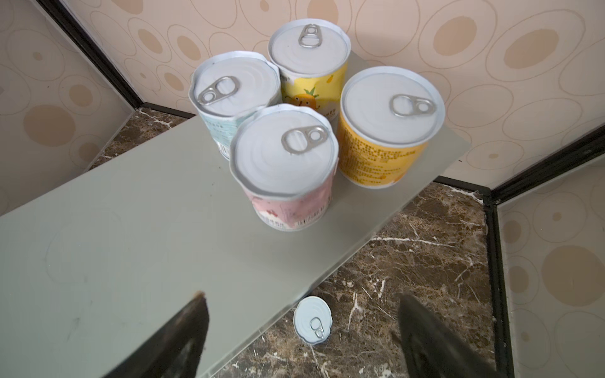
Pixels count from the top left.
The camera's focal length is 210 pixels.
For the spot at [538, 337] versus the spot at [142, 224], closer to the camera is the spot at [142, 224].
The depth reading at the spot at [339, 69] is 18 centimeters.
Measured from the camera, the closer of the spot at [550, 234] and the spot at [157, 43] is the spot at [550, 234].
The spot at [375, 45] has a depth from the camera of 40 centimeters.
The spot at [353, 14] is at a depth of 37 centimeters.
